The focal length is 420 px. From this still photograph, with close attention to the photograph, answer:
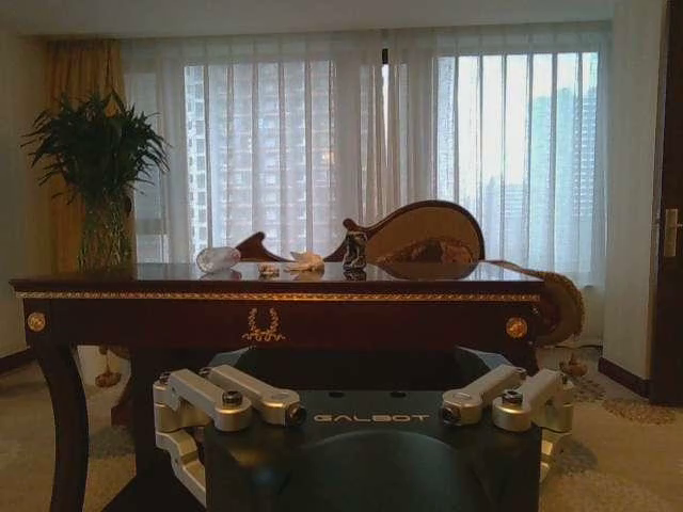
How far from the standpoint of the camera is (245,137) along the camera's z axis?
10.296 ft

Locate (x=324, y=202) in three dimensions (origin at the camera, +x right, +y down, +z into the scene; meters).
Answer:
(-0.099, -0.425, 3.141)

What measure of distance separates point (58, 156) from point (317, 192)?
5.429ft

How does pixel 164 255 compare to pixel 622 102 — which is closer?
pixel 622 102

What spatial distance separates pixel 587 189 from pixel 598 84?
0.749m

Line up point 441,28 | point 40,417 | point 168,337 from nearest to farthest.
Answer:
point 168,337
point 40,417
point 441,28

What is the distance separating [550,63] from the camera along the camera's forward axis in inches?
117.51

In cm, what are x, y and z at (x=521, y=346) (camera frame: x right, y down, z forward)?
(37.4, 18.0, 84.8)

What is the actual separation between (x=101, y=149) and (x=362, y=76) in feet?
6.017

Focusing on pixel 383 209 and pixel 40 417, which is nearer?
pixel 40 417

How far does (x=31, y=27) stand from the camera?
2709 mm

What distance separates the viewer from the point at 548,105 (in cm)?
300.3

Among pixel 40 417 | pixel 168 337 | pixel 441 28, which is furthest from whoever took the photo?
pixel 441 28

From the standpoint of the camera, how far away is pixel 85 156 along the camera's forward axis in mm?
2360

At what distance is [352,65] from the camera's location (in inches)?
120.49

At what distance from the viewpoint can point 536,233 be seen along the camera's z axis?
10.061ft

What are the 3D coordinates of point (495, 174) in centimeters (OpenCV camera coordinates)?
(116.1, -62.1, 306.1)

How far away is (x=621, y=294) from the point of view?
2.398 meters

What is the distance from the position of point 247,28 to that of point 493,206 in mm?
2126

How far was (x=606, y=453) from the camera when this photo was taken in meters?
1.695

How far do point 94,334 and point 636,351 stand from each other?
2583 mm

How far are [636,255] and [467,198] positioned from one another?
1.147 m
